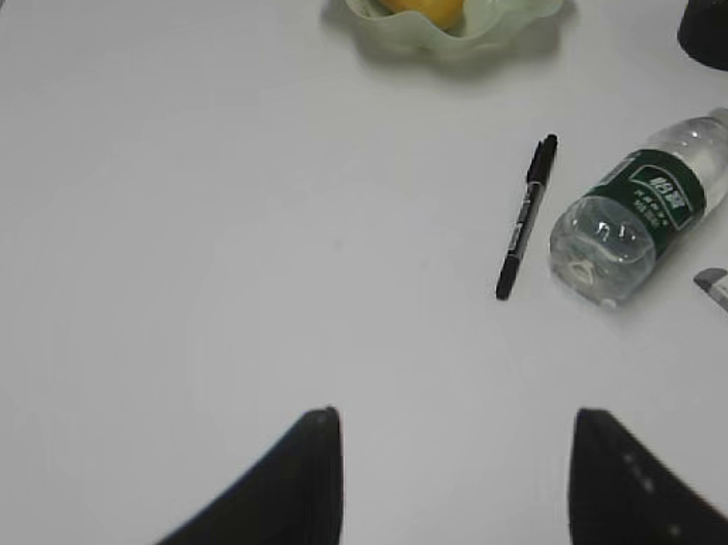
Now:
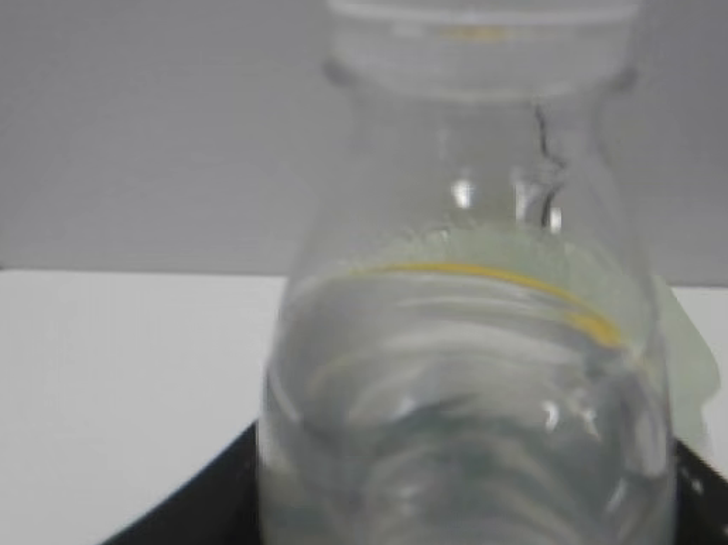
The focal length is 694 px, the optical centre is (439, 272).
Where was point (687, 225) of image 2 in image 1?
out of view
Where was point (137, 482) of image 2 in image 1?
[205, 60]
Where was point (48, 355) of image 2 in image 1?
out of view
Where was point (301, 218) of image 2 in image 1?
out of view
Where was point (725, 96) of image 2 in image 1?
out of view
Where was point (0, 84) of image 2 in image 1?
out of view
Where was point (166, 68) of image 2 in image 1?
out of view
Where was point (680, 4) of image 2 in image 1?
out of view
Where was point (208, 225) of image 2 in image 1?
out of view
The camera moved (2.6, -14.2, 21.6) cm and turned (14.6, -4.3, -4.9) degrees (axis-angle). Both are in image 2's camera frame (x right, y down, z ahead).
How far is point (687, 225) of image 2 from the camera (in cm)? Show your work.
Match in image 1: out of view, so can't triangulate
Depth ~ 45.2 cm
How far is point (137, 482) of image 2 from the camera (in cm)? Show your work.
Match in image 1: (205, 60)
Lens distortion: small
With the camera's turn undone = (205, 60) rotated by (-14.6, 4.3, 4.9) degrees = (281, 230)
Disparity in y = 230 - 482 = -252 px
Pixels from centre = 230 - 272 = -42 px
Depth = (focal length * move down - pixels from centre * move ahead) / disparity = (694 * (-14.2) - (-42) * 21.6) / (-252) = (-9854.8 - (-907.2)) / (-252) = -8947.6 / (-252) = 35.5 cm
